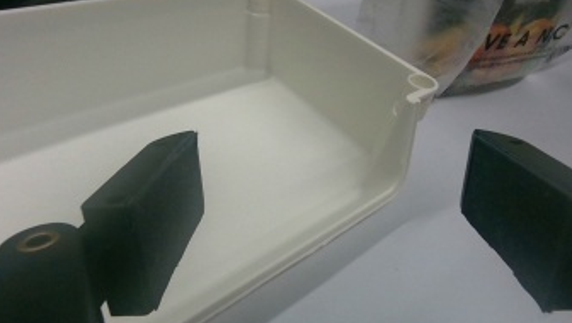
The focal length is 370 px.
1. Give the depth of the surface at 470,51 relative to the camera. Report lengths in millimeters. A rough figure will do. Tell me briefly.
Close to 295 mm.
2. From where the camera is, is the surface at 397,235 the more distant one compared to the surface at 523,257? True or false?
true
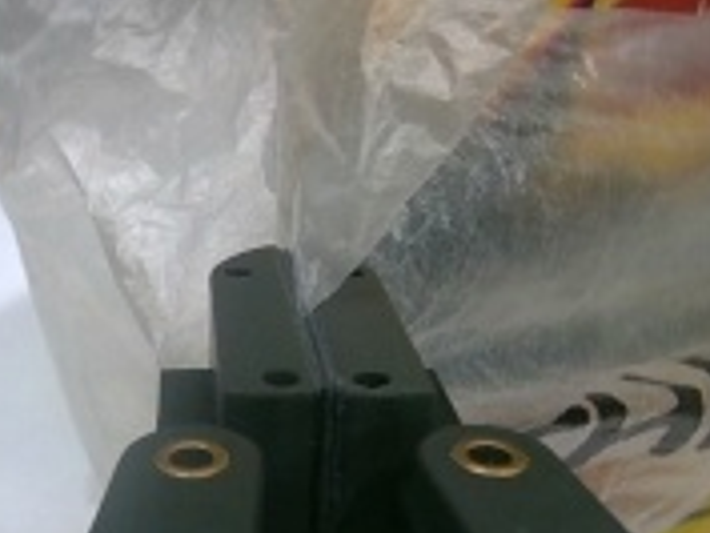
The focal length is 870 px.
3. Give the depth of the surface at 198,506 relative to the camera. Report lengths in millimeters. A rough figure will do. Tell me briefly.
Close to 67 mm.
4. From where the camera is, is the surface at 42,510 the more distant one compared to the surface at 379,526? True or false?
true
